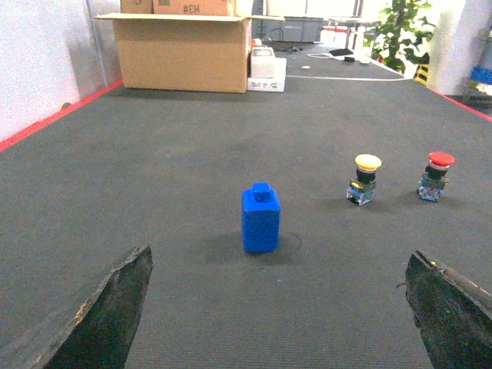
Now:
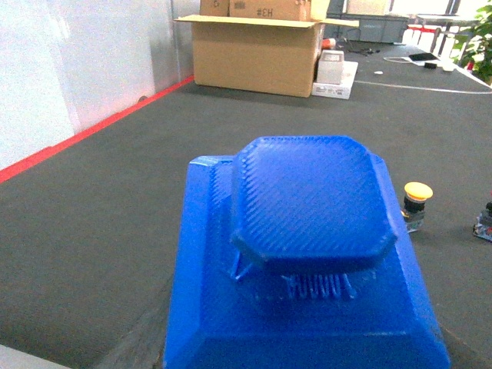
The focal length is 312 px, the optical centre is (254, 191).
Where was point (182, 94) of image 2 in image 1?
[111, 98]
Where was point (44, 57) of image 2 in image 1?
out of view
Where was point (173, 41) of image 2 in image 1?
[94, 44]
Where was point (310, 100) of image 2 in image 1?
[247, 95]
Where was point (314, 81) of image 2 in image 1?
[249, 76]
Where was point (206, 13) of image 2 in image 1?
[128, 11]
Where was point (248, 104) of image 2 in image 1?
[185, 103]
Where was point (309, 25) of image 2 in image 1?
[238, 19]
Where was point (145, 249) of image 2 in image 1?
[97, 259]
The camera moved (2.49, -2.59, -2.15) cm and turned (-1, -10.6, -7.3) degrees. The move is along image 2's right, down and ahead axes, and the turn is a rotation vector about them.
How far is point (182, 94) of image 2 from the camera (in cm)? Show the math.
Match in image 1: (111, 98)
Lens distortion: small
Without the rotation = (111, 98) rotated by (1, 10.6, 7.3) degrees = (188, 85)
Disparity in y = 85 − 94 = -9 px, too small to triangulate
Depth ≈ 115.4 cm
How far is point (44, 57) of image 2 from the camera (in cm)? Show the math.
Match in image 1: out of view, so can't triangulate
Depth ≈ 71.5 cm
